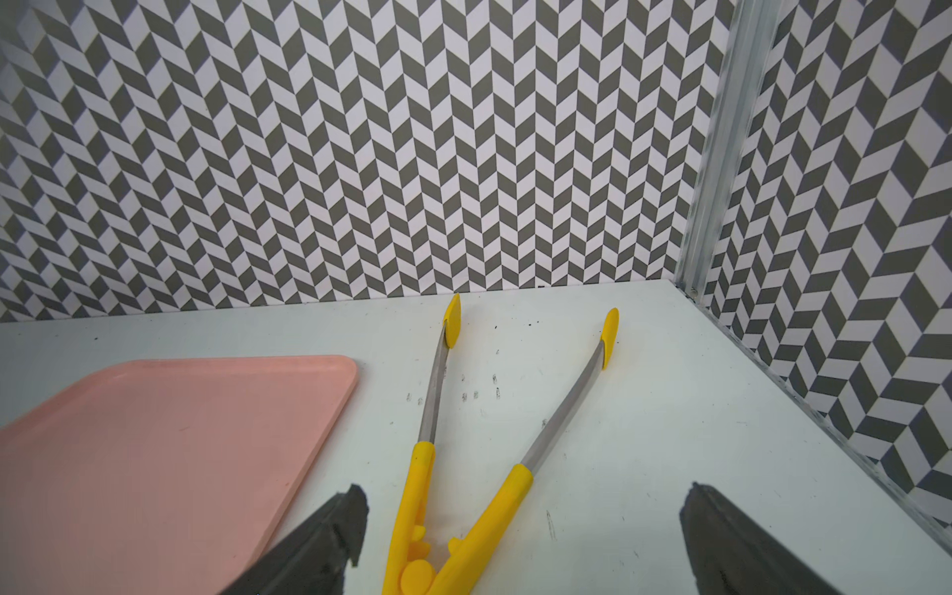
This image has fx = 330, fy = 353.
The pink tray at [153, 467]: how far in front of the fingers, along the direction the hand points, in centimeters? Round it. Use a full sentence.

The approach depth from the fingertips to the pink tray at [153, 467] is about 11 centimeters.

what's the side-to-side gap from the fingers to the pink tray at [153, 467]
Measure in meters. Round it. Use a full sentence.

The left/right gap between the gripper fingers and the pink tray at [153, 467] measures 0.26 meters left.

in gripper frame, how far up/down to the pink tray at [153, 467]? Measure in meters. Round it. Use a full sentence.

For the arm to point straight at the pink tray at [153, 467], its up/down shift in the gripper frame is 0.13 meters down.

